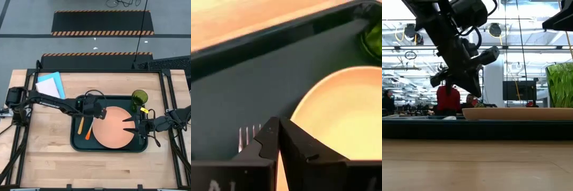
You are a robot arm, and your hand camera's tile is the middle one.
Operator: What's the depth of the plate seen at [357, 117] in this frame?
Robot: 8.4 inches
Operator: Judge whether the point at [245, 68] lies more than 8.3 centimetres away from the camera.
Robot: yes
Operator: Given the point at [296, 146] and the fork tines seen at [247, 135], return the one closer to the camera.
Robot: the point at [296, 146]
